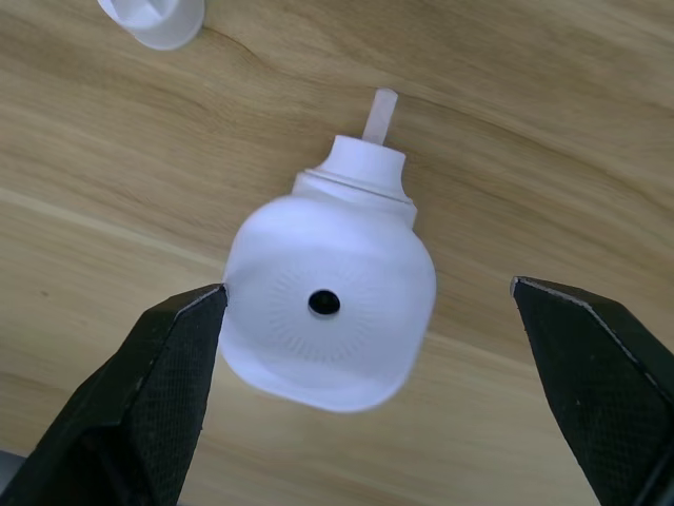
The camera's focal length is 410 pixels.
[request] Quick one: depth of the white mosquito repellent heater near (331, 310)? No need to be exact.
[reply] That's 10 centimeters.
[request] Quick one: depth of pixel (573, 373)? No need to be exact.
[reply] That's 7 centimeters.
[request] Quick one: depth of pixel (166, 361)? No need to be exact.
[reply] That's 7 centimeters.
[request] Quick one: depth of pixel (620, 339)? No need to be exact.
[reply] That's 7 centimeters.
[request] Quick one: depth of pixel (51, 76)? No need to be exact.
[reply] That's 13 centimeters.
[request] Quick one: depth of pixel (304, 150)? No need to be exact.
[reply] That's 13 centimeters.
